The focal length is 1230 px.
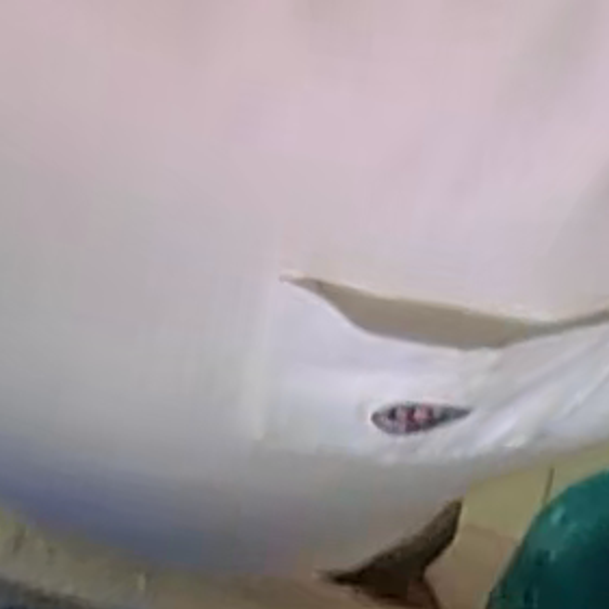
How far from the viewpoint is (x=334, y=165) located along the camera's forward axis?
245mm

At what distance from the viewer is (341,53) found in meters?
0.22

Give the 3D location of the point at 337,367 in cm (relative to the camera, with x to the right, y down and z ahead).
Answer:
(0.8, 1.6, 31.2)

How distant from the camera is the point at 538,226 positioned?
0.821ft

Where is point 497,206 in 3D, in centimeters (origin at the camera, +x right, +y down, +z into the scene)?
(3.9, -2.0, 24.6)

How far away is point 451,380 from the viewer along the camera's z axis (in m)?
0.31

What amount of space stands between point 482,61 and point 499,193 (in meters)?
0.03

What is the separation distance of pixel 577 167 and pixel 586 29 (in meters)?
0.03

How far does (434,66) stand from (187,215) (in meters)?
0.08

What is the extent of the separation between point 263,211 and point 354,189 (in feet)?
0.08

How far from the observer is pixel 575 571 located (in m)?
1.02

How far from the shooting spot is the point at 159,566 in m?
0.76

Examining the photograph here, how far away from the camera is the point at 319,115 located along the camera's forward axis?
0.23 meters

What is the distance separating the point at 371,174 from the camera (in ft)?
0.80

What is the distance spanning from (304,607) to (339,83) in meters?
0.58

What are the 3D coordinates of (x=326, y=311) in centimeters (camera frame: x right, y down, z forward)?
(0.5, 0.2, 28.7)

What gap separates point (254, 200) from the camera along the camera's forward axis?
0.26m

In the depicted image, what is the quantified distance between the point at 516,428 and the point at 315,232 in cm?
12.5
